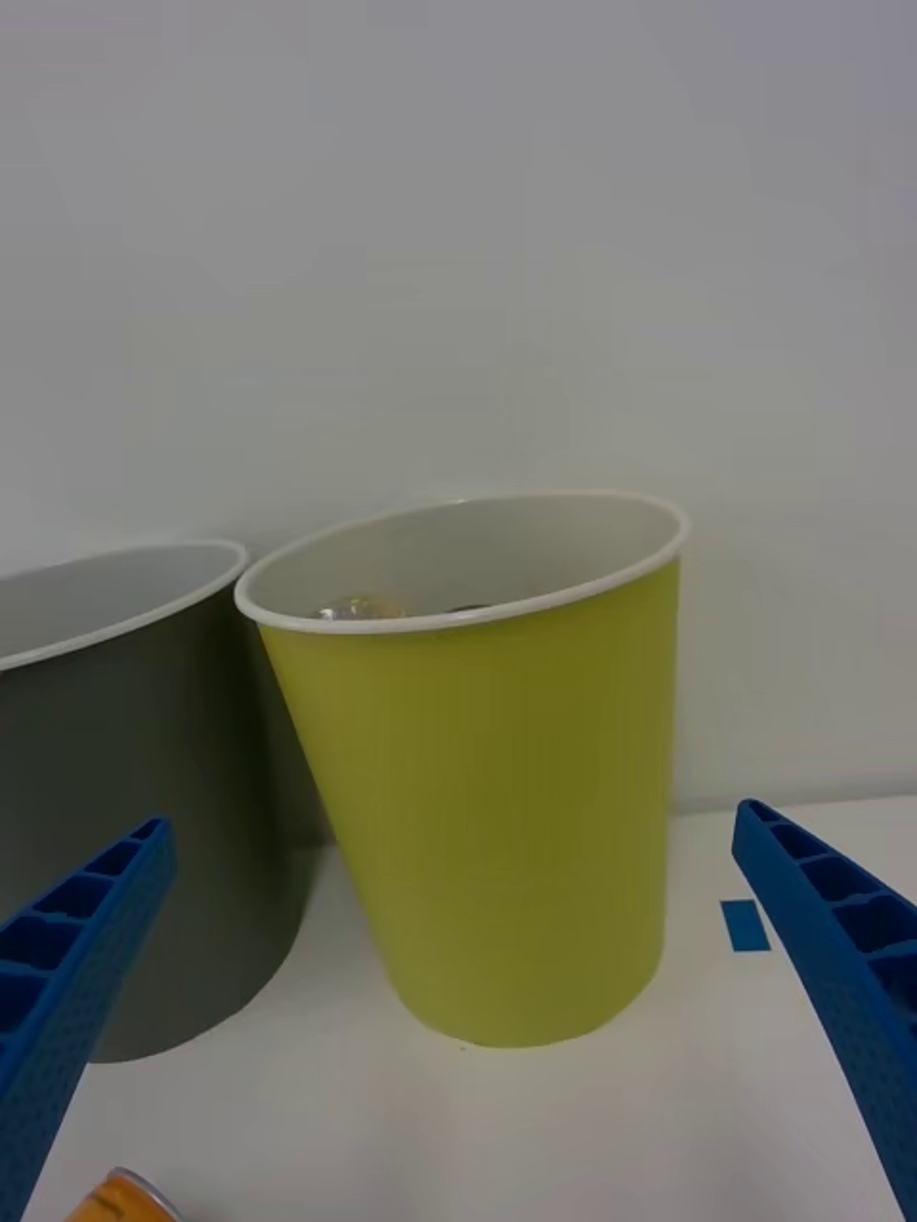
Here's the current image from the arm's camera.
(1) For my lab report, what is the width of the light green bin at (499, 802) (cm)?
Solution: Somewhere near 17 cm.
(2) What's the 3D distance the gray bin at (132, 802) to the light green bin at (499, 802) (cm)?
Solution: Estimated: 17 cm.
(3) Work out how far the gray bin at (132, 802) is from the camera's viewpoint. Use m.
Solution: About 0.34 m.
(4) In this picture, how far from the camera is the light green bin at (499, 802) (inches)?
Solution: The light green bin at (499, 802) sits about 12 in away.
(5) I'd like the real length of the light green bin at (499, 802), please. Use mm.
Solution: About 274 mm, I think.
